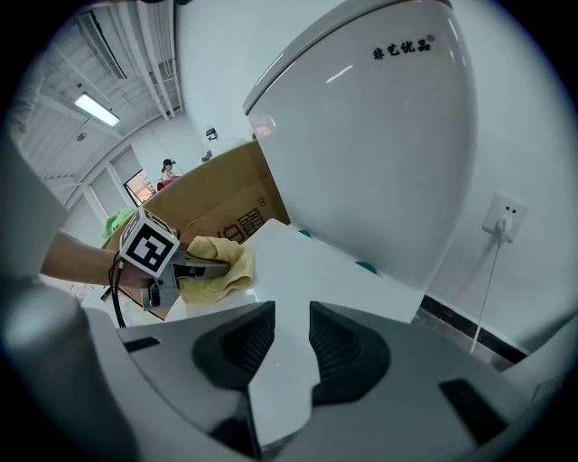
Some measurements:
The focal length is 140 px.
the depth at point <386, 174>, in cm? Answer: 11.5 cm
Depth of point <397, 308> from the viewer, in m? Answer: 0.114 m
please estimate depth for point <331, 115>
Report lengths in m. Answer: 0.117 m
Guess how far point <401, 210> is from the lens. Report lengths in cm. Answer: 12.3 cm
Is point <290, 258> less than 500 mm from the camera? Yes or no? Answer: yes
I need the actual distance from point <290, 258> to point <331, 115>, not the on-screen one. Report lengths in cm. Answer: 21.7 cm
